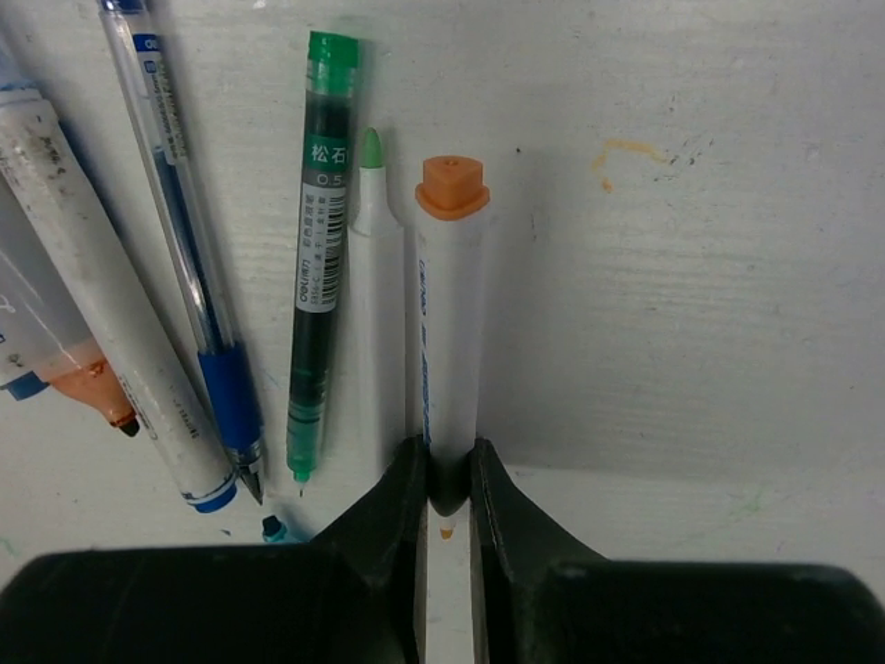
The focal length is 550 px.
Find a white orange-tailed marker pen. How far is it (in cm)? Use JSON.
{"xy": [452, 194], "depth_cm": 10.1}
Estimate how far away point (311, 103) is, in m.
0.107
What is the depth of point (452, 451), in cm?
13.4
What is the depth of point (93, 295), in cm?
12.7
